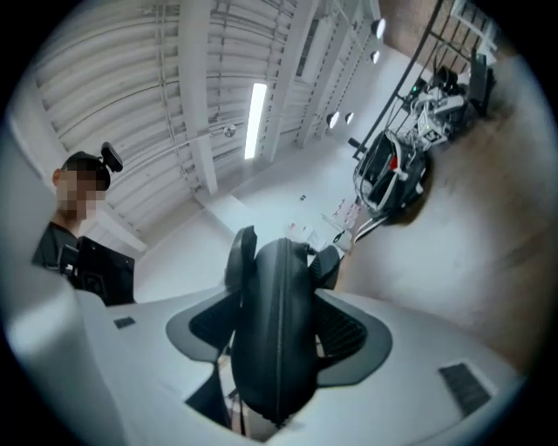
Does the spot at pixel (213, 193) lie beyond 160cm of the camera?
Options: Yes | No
Yes

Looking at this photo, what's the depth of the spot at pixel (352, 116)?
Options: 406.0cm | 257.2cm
406.0cm

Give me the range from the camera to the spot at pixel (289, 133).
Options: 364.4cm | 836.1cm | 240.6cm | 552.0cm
364.4cm

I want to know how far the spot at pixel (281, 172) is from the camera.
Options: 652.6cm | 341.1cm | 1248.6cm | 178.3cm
341.1cm

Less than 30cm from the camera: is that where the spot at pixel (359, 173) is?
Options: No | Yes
No

